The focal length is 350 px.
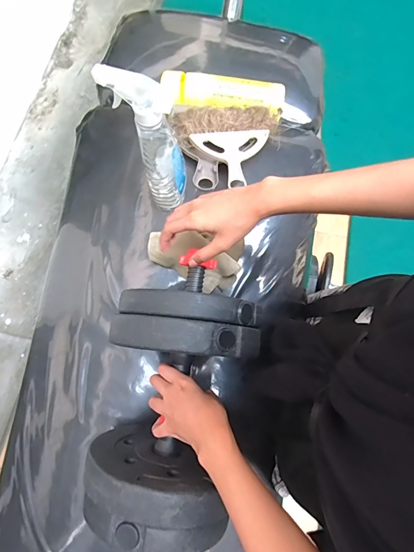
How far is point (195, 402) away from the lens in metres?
0.409

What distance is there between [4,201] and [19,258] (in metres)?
0.219

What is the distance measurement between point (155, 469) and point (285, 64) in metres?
0.814

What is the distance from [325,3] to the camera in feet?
4.980

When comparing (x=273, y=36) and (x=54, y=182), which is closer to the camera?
(x=273, y=36)

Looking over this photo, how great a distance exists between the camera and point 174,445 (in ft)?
1.474

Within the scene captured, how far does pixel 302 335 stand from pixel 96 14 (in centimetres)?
157.6

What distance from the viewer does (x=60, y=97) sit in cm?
133.6

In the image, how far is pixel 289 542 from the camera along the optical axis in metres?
0.304

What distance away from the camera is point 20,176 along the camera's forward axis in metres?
1.245

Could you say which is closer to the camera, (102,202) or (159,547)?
(159,547)

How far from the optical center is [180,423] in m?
0.412

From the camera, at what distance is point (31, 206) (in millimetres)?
1220

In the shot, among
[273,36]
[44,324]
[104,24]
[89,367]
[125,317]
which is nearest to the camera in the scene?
[125,317]

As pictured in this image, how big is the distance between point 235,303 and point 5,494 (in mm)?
483

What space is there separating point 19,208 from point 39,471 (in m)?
0.950

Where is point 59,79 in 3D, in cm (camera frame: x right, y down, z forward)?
(-56.2, -74.8, 135.1)

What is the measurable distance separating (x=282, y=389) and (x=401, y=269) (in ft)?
3.120

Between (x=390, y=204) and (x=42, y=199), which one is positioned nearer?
(x=390, y=204)

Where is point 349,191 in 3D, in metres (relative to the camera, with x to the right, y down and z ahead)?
(0.146, -0.087, 0.363)

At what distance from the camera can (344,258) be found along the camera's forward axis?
1.196 metres

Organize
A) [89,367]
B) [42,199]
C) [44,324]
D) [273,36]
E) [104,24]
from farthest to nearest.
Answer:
[104,24] → [42,199] → [273,36] → [44,324] → [89,367]

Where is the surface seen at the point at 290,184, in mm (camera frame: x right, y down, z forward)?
(91, -100, 388)
